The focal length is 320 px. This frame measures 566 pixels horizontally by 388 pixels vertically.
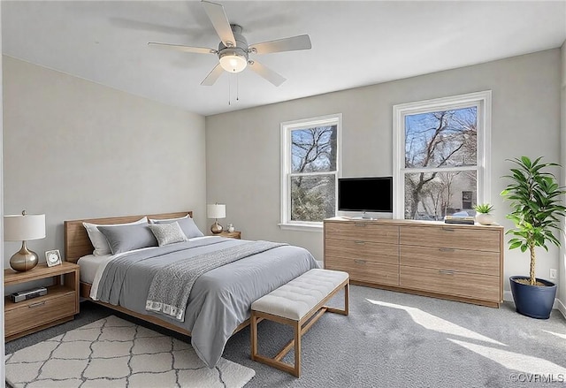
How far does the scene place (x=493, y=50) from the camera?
10.9 ft

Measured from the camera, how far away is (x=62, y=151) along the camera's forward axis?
145 inches

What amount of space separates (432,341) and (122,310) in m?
2.80

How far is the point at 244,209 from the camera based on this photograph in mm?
5438

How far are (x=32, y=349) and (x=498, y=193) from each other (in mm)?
4774

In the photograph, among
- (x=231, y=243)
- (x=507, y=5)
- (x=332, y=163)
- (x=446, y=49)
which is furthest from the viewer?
(x=332, y=163)

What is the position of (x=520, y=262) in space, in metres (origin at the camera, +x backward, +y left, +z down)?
(-3.51, -2.63, 0.75)

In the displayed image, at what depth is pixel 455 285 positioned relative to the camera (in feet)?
11.5

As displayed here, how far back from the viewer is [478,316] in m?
3.16

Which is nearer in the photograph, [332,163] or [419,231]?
[419,231]

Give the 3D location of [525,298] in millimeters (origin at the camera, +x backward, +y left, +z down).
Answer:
(-3146, -2407, 1035)

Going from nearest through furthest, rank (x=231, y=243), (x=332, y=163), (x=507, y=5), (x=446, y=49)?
(x=507, y=5)
(x=446, y=49)
(x=231, y=243)
(x=332, y=163)

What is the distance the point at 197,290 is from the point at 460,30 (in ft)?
10.6

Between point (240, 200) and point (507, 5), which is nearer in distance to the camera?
point (507, 5)

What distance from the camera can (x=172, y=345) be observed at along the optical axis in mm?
2688

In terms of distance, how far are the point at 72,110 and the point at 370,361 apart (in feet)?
13.6

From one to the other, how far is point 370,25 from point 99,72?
3046 mm

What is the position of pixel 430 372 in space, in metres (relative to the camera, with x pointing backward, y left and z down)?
(-2.28, -1.06, 1.28)

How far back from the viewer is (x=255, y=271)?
108 inches

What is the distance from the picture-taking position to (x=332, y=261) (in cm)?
422

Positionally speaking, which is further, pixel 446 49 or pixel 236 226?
pixel 236 226

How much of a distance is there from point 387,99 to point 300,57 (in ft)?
4.77

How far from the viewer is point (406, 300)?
361 cm
